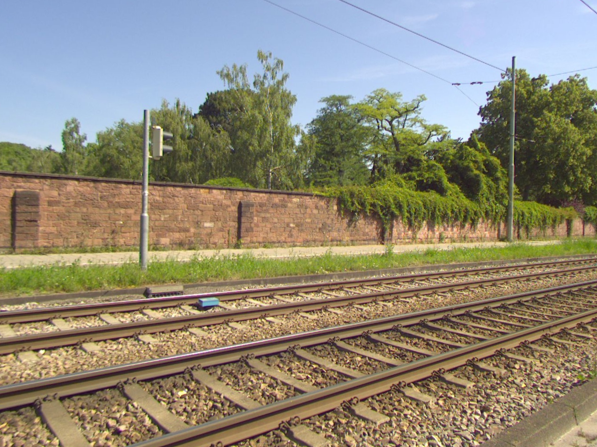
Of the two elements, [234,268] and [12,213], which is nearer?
[234,268]

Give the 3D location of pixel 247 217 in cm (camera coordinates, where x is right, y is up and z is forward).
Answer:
(-183, 22, 1672)

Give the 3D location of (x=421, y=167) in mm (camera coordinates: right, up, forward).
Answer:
(6862, 3023, 25937)

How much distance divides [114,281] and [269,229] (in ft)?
31.1

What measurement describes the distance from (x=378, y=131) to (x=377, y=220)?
85.7 ft

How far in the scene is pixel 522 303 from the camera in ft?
29.0

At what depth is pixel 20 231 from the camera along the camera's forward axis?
1201 centimetres

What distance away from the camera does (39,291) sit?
734 cm

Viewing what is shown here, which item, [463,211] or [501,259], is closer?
[501,259]

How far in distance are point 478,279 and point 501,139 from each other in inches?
1718

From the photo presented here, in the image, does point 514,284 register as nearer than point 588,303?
No

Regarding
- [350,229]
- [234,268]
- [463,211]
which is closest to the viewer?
[234,268]

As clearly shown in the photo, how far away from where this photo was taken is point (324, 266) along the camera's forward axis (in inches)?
448

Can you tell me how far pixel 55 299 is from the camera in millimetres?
7287

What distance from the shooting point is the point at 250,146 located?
3476cm

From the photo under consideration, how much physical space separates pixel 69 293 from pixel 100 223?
254 inches

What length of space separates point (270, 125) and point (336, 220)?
1678cm

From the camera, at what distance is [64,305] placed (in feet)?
23.7

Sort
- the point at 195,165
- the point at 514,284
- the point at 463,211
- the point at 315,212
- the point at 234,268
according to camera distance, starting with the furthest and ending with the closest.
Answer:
1. the point at 195,165
2. the point at 463,211
3. the point at 315,212
4. the point at 514,284
5. the point at 234,268

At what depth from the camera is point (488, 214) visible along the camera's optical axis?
93.3ft

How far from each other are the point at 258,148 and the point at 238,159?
177 cm

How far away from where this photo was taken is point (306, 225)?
18500 mm

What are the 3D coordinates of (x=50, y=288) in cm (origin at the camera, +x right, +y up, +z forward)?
(-397, -101, 742)
